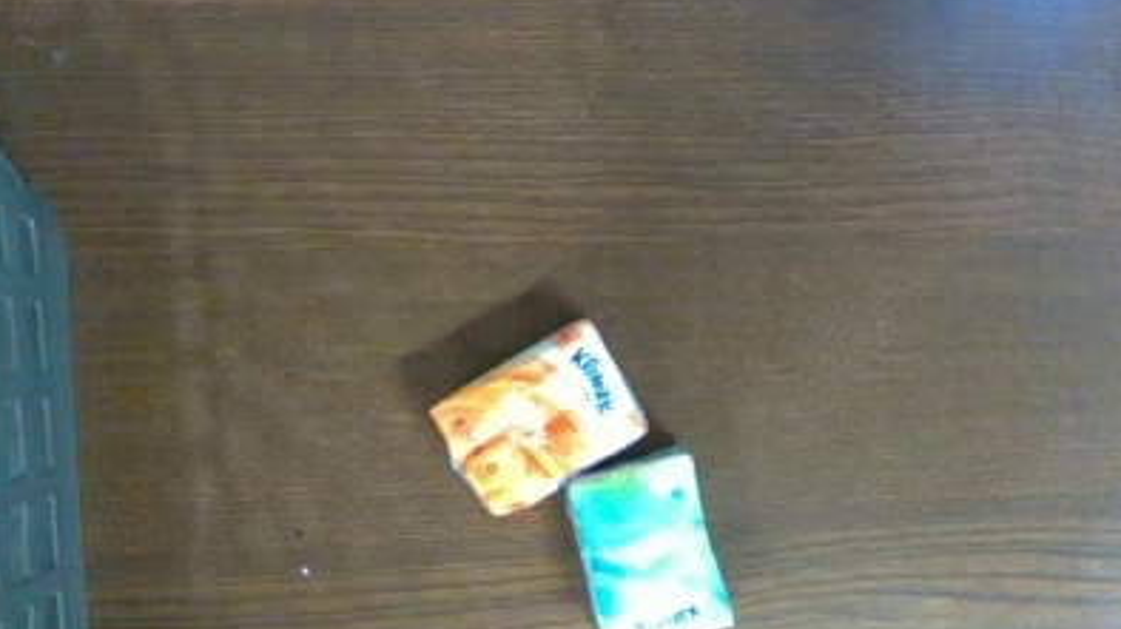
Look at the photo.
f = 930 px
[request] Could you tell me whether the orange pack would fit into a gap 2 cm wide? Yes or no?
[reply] no
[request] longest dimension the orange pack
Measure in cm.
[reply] Estimated 7.5 cm.
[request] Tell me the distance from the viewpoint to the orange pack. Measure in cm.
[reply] Somewhere near 37.4 cm.
